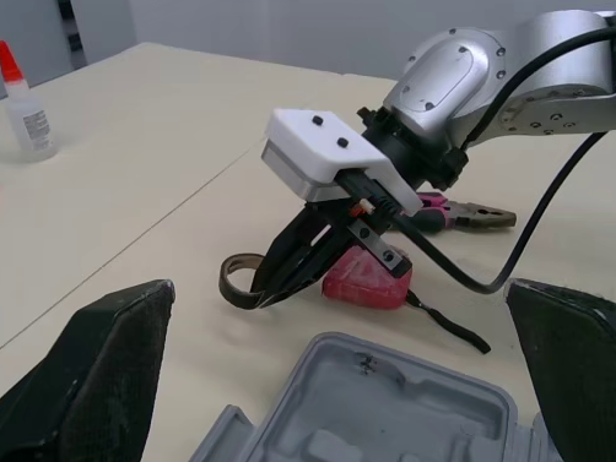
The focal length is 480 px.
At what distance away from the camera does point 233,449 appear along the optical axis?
0.234 meters

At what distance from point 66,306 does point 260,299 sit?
151 mm

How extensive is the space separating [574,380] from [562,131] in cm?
23.4

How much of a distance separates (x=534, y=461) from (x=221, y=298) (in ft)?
0.717

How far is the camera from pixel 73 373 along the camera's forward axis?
0.063 metres

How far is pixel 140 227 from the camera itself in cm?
42.8

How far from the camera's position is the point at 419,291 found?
0.354 m

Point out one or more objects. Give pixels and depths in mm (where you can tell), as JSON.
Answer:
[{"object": "red tape measure", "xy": [366, 282], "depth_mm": 337}, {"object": "pliers", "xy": [464, 213], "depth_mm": 408}, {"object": "table", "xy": [238, 282]}]

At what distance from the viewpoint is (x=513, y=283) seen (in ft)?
0.333

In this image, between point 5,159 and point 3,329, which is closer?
point 3,329

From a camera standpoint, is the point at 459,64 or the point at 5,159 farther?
the point at 5,159

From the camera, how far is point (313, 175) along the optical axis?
221mm

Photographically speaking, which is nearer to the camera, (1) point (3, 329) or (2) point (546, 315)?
(2) point (546, 315)

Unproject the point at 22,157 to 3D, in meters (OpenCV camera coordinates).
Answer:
(-0.320, -0.083, 0.540)

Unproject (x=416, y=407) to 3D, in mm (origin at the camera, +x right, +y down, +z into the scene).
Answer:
(61, 99, 268)

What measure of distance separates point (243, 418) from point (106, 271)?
0.660ft

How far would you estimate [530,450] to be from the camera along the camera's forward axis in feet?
0.771

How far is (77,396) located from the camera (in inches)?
2.36
